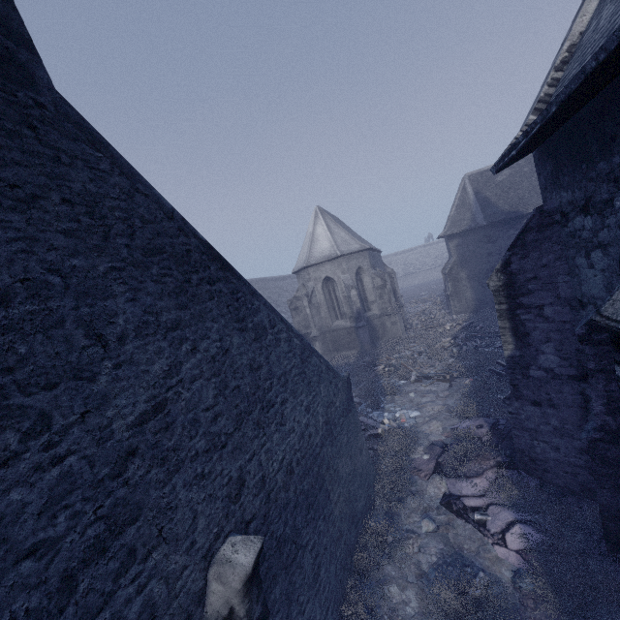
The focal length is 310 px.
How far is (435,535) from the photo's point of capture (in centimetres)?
664

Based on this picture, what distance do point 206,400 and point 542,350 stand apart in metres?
6.43

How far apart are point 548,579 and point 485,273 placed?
23622mm

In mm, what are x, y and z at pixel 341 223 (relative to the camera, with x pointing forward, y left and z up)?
(28781, -2923, 8050)

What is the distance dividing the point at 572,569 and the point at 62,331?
25.8ft

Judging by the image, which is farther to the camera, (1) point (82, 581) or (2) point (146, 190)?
(2) point (146, 190)

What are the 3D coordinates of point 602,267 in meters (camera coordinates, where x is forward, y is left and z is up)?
(4.49, -4.23, 0.61)

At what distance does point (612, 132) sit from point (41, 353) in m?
6.25

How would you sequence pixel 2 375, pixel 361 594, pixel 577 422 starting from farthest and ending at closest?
pixel 577 422 > pixel 361 594 > pixel 2 375

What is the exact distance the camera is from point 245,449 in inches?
166

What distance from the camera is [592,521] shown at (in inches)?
228

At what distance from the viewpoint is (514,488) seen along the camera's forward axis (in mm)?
6844

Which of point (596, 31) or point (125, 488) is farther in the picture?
point (596, 31)

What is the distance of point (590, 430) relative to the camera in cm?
525

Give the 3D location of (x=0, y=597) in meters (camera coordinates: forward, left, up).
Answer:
(1.89, 1.89, -1.76)

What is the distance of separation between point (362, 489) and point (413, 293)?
53407mm

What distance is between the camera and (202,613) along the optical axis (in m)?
3.14

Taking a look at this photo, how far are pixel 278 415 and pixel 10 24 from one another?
5.33 m

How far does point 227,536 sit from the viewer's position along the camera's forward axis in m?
3.62

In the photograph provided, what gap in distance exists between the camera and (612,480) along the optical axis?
16.6 ft

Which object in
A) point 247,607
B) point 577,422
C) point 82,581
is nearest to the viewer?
point 82,581

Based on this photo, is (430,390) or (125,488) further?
(430,390)

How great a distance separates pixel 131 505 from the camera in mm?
2736
